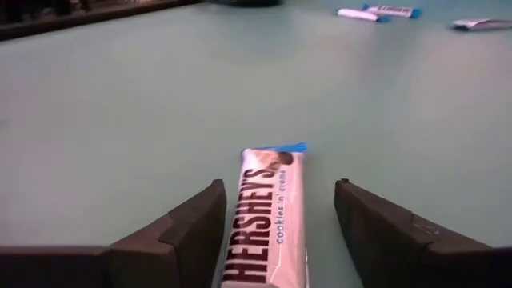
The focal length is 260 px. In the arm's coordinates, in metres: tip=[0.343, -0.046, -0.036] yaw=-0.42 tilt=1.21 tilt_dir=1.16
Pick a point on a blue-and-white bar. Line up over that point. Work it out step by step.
Blue-and-white bar: at (268, 220)
Going straight down, the gripper lands at: (282, 192)
Gap right in the picture ≈ -0.006 m
Gap up in the picture ≈ -0.016 m
Picture right, in the arm's axes = (cos(yaw), sin(yaw)) = (cos(-0.42), sin(-0.42)) = (0.913, -0.408)
Picture up, in the arm's axes = (-sin(yaw), cos(yaw)) = (0.408, 0.913)
Move = gap right × picture right + gap up × picture up = -0.006 × (0.913, -0.408) + (-0.016) × (0.408, 0.913) = (-0.012, -0.012) m
Goal = tip + move = (0.343, -0.046) + (-0.012, -0.012) = (0.331, -0.058) m
Length of the move = √((-0.012)² + (-0.012)²) = 0.017 m
Lined up before the move (within 0.02 m)? 0.017 < 0.02, so yes
